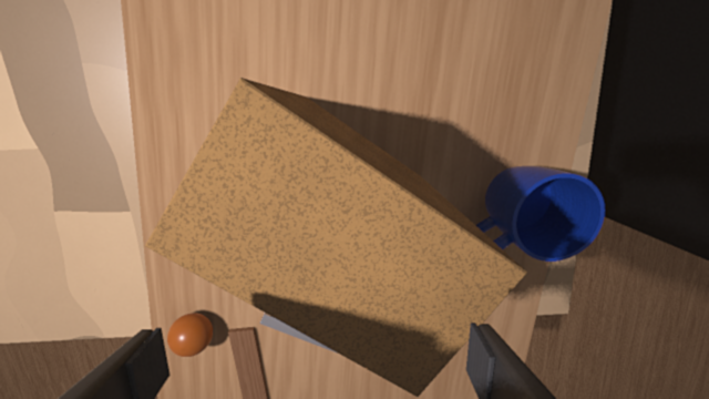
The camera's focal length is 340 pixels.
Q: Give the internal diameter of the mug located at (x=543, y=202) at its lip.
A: approx. 2.5 inches
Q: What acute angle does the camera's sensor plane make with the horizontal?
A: approx. 15 degrees
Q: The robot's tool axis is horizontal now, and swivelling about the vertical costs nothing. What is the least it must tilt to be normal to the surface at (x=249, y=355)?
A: approx. 90 degrees
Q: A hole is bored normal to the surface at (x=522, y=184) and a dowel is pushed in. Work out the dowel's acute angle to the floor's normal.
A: approx. 89 degrees
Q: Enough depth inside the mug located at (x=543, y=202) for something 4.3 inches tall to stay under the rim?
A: no
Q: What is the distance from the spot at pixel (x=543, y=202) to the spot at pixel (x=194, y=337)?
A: approx. 13.7 inches
